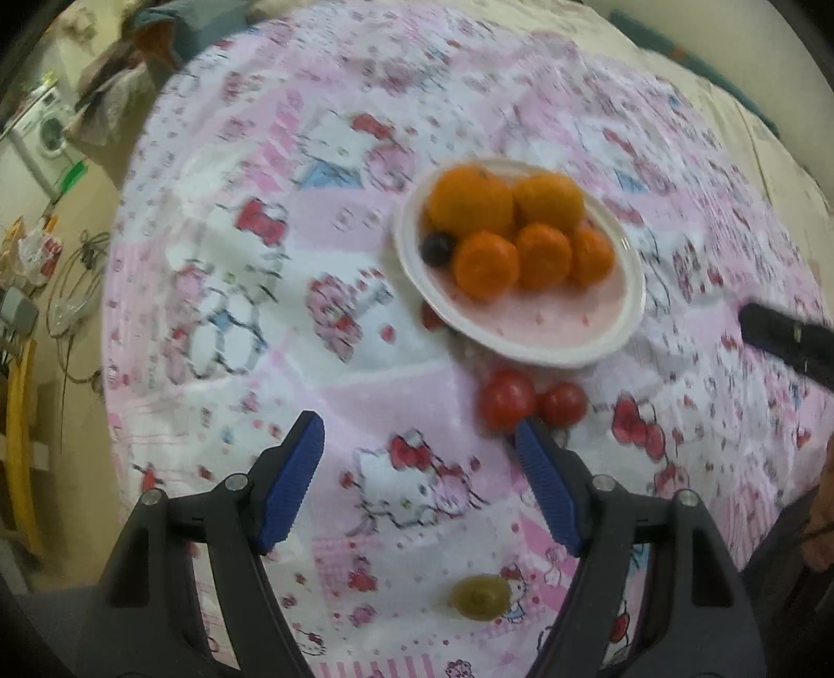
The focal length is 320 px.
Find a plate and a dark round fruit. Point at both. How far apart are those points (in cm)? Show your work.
Plate: at (566, 326), depth ≈ 21.0 cm
Dark round fruit: at (438, 245), depth ≈ 20.9 cm
Gap in the image plane ≈ 10.5 cm
Depth gap = 21.0 - 20.9 = 0.1 cm
Total distance = √(gap in the image plane² + depth gap²) = √(10.5² + 0.1²) = 10.5 cm
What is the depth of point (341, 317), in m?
0.18
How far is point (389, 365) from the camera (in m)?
0.18
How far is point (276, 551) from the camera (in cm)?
12.7
